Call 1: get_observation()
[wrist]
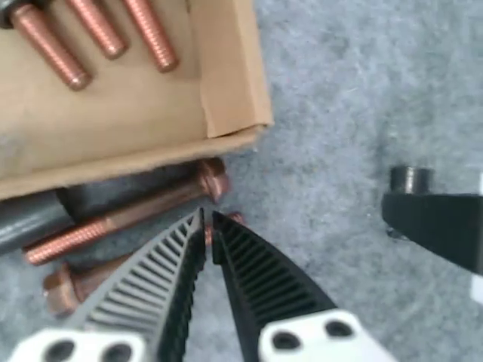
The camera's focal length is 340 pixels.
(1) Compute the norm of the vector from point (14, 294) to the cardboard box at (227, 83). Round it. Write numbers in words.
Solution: Ten centimetres
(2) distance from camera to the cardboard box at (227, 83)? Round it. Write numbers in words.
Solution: Twelve centimetres
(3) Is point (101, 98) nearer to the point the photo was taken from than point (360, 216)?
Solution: Yes
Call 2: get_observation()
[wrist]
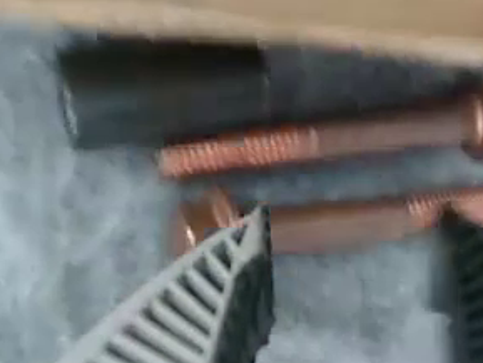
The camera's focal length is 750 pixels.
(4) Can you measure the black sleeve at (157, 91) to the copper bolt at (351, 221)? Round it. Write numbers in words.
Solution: Five centimetres
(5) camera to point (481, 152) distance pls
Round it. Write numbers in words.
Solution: Sixteen centimetres
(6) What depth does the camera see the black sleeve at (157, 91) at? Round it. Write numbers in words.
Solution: Thirteen centimetres
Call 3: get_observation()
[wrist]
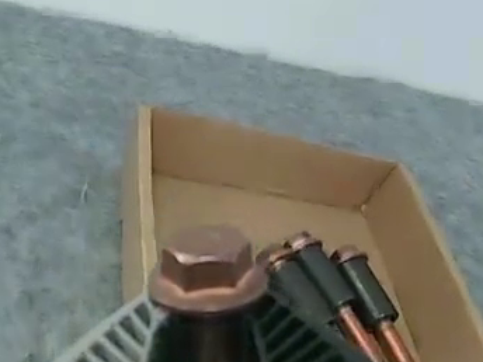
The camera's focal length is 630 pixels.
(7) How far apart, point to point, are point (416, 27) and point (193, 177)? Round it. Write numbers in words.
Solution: Twenty-six centimetres
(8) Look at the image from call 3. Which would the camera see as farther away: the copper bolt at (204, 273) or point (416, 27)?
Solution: Point (416, 27)
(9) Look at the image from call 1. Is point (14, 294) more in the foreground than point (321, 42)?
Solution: Yes
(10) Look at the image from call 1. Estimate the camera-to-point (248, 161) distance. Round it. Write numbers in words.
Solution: Fifteen centimetres
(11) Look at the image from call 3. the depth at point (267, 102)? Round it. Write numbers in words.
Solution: Forty-five centimetres
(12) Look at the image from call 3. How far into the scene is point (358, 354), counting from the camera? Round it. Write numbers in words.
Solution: Ten centimetres
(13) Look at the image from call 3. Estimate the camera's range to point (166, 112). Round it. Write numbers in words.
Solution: Thirty-two centimetres
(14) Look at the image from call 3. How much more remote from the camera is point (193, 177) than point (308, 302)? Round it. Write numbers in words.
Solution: Six centimetres
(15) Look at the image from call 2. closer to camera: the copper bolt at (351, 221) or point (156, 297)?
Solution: Point (156, 297)
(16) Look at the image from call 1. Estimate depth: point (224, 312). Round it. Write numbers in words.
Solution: Fourteen centimetres
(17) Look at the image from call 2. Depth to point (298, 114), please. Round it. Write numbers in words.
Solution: Fifteen centimetres
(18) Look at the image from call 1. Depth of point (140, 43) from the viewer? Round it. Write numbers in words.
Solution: Thirteen centimetres
